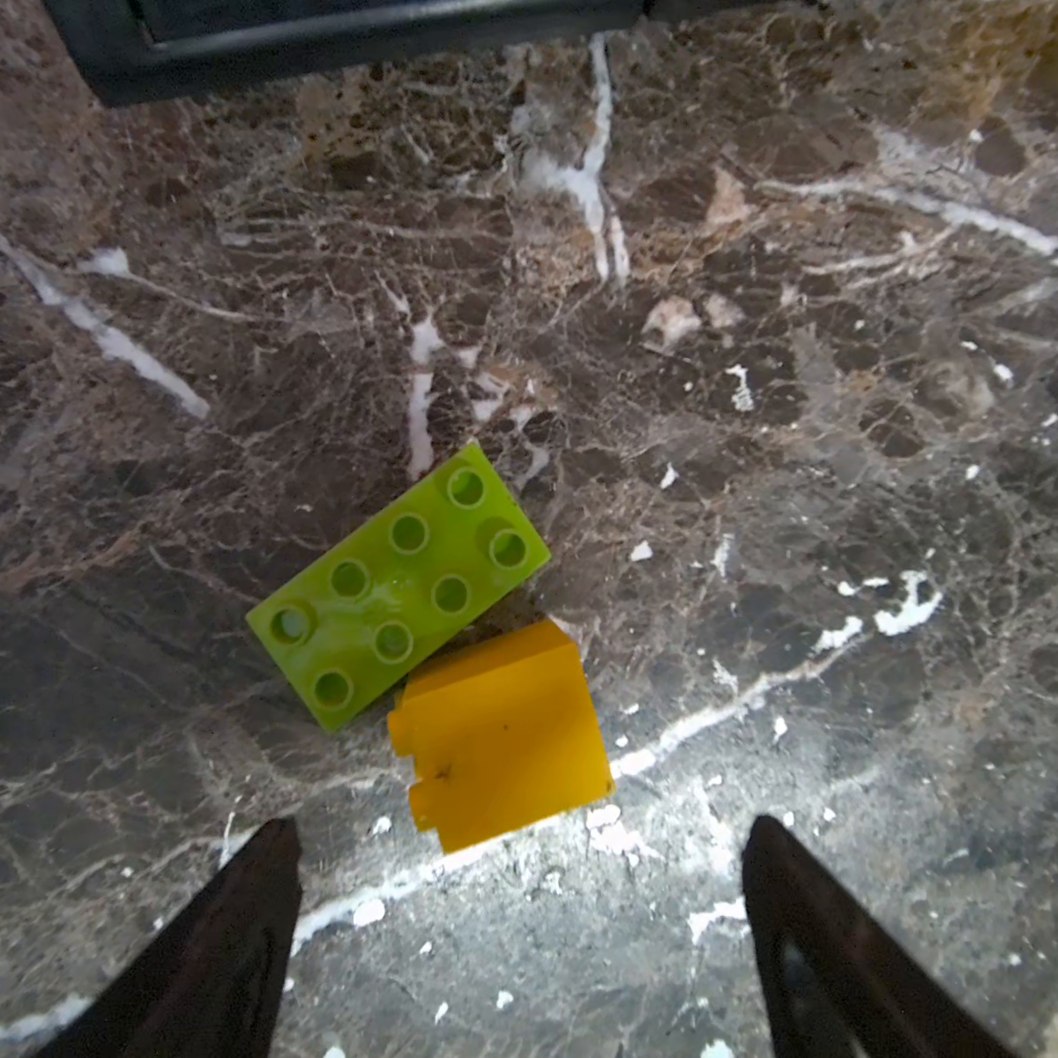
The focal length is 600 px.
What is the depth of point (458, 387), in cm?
15.7
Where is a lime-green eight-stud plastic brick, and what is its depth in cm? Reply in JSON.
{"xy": [364, 614], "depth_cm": 13.5}
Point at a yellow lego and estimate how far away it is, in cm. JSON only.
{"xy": [493, 718], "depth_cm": 12.5}
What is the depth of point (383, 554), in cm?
13.5
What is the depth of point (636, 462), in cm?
16.1
